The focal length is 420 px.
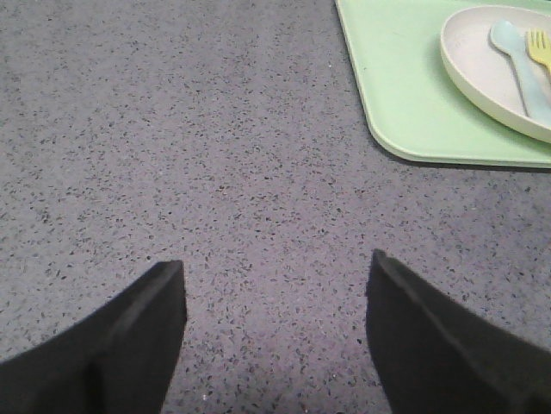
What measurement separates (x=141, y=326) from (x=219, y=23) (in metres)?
0.36

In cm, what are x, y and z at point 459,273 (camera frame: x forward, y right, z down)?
(25.8, 11.1, 5.2)

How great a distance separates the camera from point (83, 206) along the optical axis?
253 mm

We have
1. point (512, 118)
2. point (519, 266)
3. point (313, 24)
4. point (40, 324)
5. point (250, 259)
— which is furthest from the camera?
point (313, 24)

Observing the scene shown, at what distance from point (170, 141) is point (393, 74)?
21.1cm

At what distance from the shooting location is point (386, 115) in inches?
13.52

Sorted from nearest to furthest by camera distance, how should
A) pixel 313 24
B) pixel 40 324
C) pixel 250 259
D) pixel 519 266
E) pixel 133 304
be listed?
pixel 133 304, pixel 40 324, pixel 250 259, pixel 519 266, pixel 313 24

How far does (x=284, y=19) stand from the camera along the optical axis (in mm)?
420

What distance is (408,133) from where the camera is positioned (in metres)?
0.33

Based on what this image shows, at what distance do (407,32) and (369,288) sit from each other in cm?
38.0

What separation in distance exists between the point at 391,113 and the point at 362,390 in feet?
0.71

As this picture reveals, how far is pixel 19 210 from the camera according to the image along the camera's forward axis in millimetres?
246

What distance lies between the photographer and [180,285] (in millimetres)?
112

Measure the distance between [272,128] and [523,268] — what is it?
19.1cm

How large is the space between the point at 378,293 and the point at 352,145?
0.22 m

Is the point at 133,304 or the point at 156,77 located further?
the point at 156,77

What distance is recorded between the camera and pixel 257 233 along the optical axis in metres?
0.26

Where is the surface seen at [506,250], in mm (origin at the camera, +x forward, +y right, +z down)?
(274, 148, 40)

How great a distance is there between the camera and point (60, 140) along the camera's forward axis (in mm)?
284

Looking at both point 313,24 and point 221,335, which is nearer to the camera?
point 221,335

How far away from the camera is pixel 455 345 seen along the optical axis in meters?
0.07

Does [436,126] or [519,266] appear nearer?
[519,266]

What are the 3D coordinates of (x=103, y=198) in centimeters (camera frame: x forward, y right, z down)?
(25.9, -10.5, 0.7)
